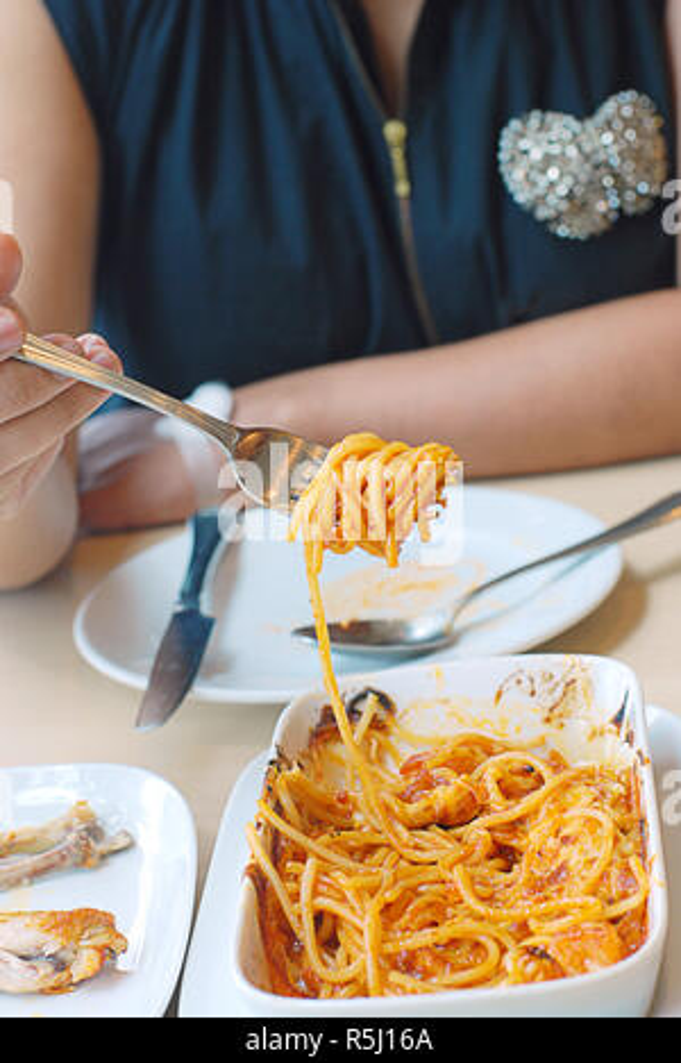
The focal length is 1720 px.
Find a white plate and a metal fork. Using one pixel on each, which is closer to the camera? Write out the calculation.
White plate: at (284, 600), depth ≈ 81.4 cm
Metal fork: at (244, 448), depth ≈ 66.6 cm
Depths: 66.6 < 81.4
Answer: metal fork
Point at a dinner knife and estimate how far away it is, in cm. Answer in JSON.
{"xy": [185, 628], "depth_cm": 75.8}
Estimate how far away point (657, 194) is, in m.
1.03
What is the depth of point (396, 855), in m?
0.60
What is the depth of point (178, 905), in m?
0.59
